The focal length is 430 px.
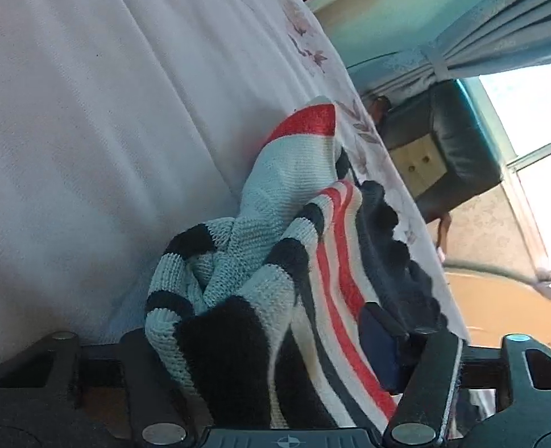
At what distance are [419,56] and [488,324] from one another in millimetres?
1191

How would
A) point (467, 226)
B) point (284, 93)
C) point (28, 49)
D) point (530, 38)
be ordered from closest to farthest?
1. point (28, 49)
2. point (284, 93)
3. point (530, 38)
4. point (467, 226)

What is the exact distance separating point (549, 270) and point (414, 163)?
844mm

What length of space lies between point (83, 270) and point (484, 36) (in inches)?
60.06

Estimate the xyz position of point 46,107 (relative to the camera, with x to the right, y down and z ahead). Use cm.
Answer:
(-7.4, -3.7, 12.0)

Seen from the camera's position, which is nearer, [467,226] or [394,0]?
[394,0]

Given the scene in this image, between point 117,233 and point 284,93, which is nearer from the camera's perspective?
point 117,233

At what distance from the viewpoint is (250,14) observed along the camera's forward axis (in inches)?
11.70

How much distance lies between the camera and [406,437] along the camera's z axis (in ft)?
0.20

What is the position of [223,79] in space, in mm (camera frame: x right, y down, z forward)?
(-28, -77, 219)

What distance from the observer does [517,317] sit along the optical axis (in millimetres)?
1659

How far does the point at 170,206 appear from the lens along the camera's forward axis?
0.15 m

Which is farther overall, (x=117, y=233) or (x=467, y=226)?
(x=467, y=226)

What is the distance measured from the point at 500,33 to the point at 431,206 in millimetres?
694

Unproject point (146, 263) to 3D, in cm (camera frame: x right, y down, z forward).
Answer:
(-4.2, 1.3, 13.4)

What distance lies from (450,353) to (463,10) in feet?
5.47

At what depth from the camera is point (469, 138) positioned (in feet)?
4.68

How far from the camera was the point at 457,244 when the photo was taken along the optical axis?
67.20 inches

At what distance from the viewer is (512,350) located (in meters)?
0.08

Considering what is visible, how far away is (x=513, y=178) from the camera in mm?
1551

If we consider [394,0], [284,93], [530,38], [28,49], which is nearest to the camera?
[28,49]

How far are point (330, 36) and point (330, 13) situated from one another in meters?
0.09

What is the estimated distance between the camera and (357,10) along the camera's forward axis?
1488 millimetres
